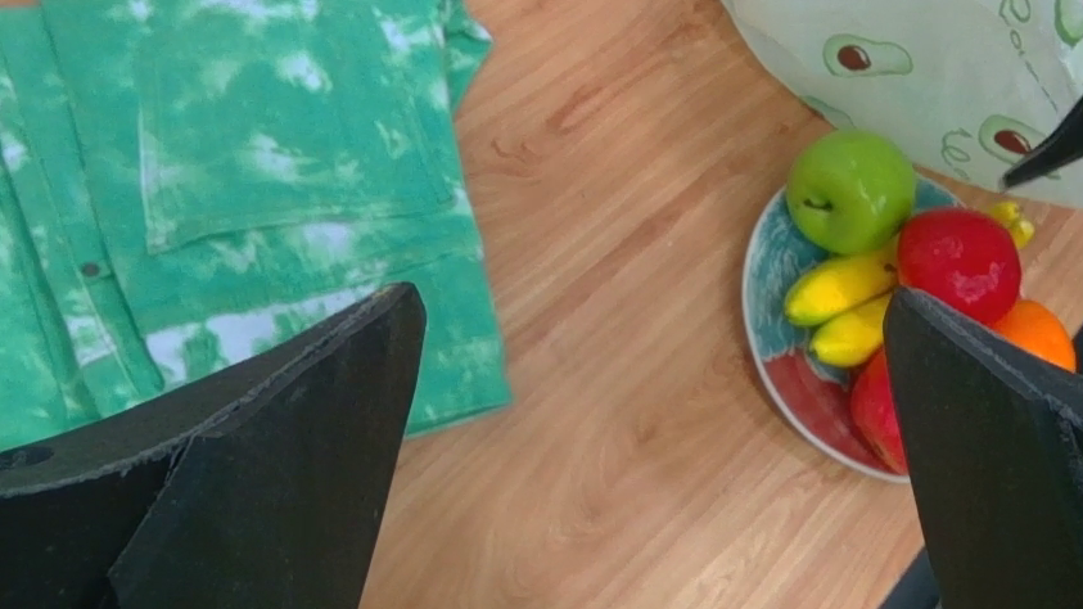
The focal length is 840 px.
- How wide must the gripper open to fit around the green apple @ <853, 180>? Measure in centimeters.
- 7.8 centimeters
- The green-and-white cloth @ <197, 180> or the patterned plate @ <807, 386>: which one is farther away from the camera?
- The patterned plate
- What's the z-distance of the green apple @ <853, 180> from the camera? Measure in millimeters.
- 506 millimeters
